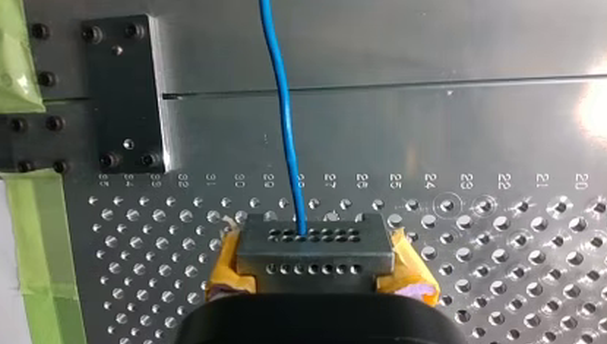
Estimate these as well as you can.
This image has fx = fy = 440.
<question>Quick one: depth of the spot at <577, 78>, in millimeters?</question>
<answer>The depth is 234 mm.</answer>
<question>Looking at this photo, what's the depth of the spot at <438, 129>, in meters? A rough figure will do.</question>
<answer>Roughly 0.25 m from the viewpoint.</answer>
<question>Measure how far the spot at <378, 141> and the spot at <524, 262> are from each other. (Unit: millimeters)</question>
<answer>The distance is about 111 mm.</answer>
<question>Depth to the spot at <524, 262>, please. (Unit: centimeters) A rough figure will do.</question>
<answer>Roughly 26 cm.</answer>
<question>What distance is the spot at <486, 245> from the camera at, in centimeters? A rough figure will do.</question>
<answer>It's roughly 26 cm from the lens.</answer>
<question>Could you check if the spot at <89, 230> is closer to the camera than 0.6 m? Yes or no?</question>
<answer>Yes</answer>
